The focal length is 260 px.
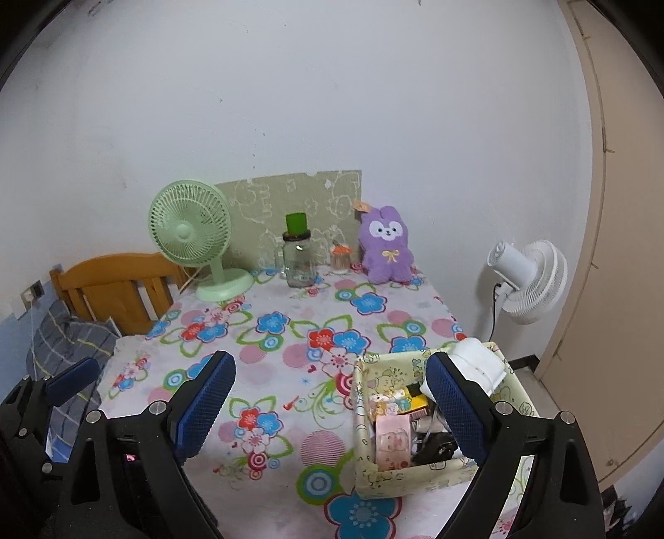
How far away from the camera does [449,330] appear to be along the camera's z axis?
46.6cm

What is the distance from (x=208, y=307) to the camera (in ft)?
1.973

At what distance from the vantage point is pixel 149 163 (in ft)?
1.963

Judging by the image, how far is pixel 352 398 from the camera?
278mm

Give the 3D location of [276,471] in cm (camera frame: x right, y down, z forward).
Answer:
(-6.6, 23.1, 24.9)

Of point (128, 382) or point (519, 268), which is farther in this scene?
point (519, 268)

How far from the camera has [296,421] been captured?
31.8 centimetres

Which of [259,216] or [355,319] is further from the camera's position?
[259,216]

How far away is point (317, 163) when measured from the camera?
650 mm

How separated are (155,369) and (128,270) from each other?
1.834 feet

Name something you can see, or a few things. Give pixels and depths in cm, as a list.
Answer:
- white folded cloth (482, 361): 23.5 cm
- white fan (527, 278): 60.8 cm
- purple plush bunny (386, 249): 63.7 cm
- pale yellow patterned box (374, 477): 16.1 cm

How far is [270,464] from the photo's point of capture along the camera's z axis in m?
0.257

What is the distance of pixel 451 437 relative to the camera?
21.7 cm

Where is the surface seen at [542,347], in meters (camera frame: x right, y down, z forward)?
(1.201, 0.356, 1.045)

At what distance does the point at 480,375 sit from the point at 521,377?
52.39 inches

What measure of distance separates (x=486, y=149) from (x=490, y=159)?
3.7 cm

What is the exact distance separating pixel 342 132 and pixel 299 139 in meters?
0.119

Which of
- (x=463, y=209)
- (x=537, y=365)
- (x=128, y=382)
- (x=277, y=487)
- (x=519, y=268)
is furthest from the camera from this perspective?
(x=537, y=365)
